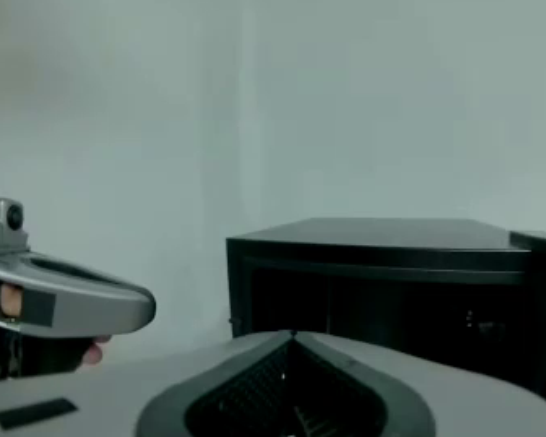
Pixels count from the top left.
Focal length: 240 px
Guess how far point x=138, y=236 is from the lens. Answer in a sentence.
It's about 54.6 cm away.

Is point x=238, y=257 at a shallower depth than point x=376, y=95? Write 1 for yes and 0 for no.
1

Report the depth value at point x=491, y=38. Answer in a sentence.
Point x=491, y=38 sits about 34.9 cm away.

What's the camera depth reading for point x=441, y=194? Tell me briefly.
Somewhere near 46.2 cm.

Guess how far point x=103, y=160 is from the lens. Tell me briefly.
Depth: 46.3 cm.

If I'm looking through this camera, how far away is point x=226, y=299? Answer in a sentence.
That's 69.5 cm.

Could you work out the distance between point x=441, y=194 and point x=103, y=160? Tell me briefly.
Just about 73.2 cm.

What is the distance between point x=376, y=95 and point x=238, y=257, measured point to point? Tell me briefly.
About 48.6 cm.

